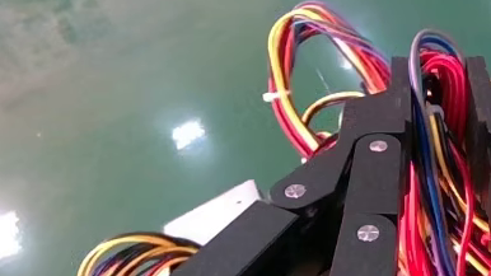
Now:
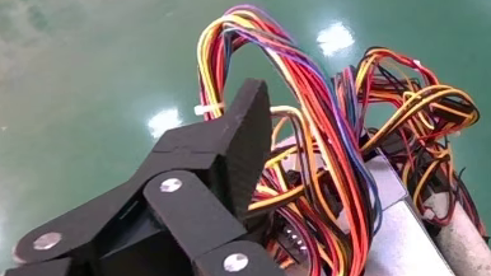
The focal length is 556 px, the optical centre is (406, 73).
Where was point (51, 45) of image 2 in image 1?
[82, 55]
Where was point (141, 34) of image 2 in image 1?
[169, 46]
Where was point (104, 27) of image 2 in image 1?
[133, 38]
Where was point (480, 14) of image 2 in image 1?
out of view
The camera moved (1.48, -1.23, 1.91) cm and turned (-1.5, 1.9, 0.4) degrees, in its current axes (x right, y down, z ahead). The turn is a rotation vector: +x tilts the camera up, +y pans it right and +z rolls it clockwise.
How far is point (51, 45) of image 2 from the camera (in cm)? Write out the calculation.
Same point in image 1: (82, 55)
Lens distortion: small
With the camera's turn undone = (82, 55) rotated by (1.5, -1.9, -0.4) degrees = (56, 42)
Disparity in x = 56 - 51 = 5 px, too small to triangulate
Depth: about 280.6 cm
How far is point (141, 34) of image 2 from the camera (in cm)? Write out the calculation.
Same point in image 1: (169, 46)
Lens distortion: small
With the camera's turn undone = (169, 46) rotated by (1.5, -1.9, -0.4) degrees = (146, 33)
Disparity in x = 146 - 141 = 5 px, too small to triangulate
Depth: about 268.1 cm
